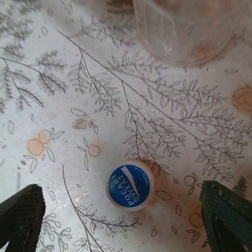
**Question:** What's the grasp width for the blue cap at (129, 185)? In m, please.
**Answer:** approx. 0.026 meters

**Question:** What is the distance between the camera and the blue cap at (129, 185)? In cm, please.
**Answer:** approx. 12.8 centimeters

